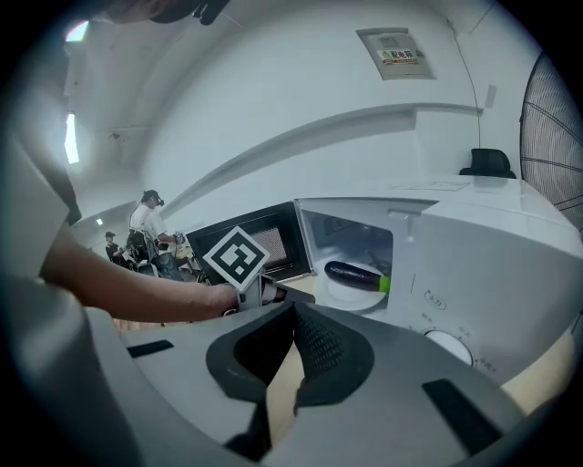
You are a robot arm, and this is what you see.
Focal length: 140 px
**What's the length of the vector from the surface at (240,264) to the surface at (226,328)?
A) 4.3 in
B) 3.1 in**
A

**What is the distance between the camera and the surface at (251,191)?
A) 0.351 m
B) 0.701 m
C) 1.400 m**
C

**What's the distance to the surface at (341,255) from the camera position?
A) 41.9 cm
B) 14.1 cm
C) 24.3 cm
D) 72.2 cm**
A

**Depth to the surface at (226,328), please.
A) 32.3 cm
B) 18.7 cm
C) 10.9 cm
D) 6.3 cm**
D

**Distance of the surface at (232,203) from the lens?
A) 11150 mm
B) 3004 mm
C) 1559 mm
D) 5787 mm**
C

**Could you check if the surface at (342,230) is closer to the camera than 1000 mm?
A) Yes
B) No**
A

